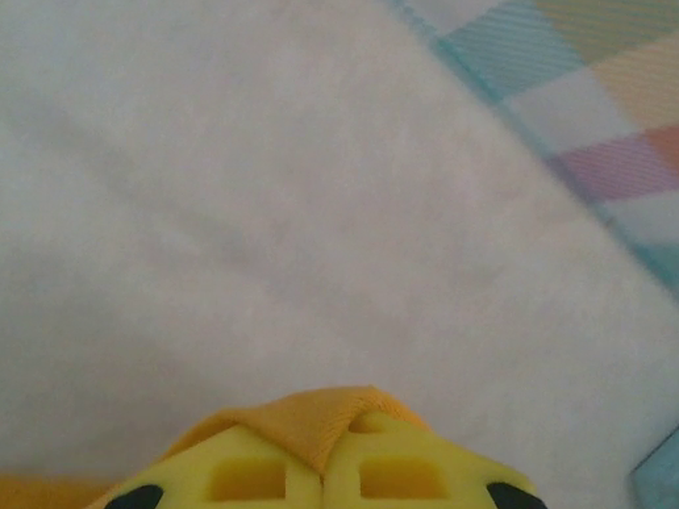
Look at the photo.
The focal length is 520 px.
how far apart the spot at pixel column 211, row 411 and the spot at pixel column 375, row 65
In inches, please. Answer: 11 inches
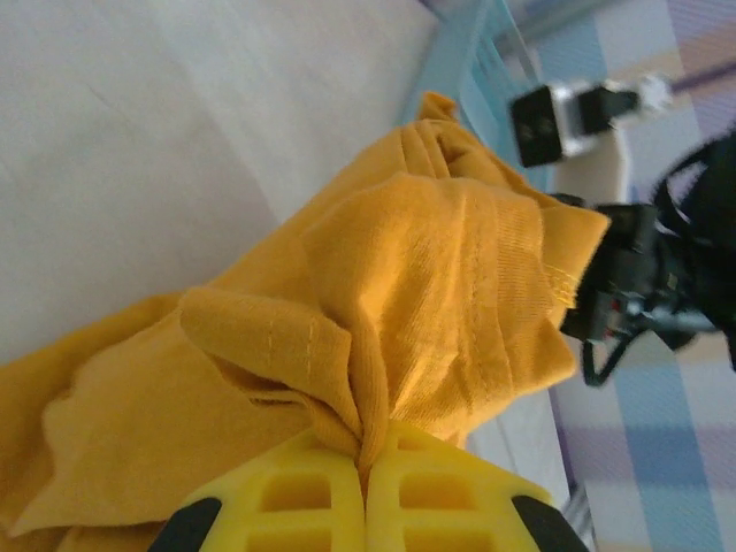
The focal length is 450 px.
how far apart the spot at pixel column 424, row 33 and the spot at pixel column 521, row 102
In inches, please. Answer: 16 inches
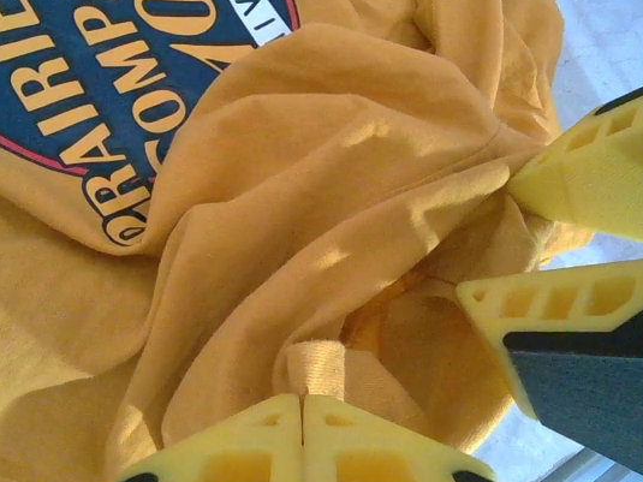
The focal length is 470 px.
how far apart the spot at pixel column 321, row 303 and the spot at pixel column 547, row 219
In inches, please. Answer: 4 inches
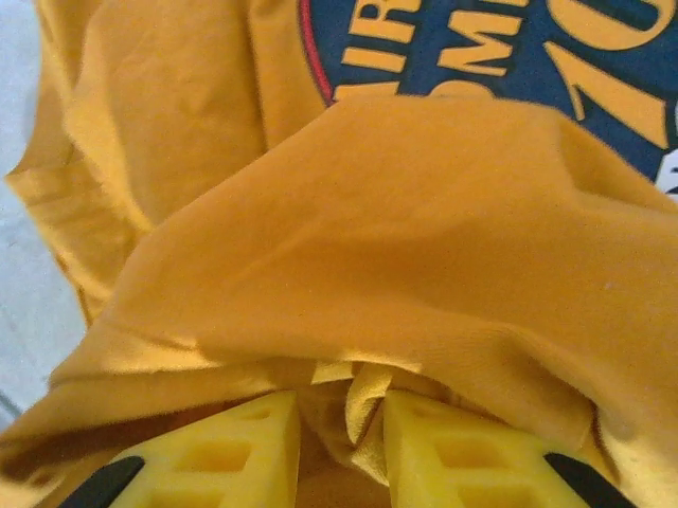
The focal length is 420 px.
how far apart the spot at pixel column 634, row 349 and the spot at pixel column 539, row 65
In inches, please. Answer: 4 inches
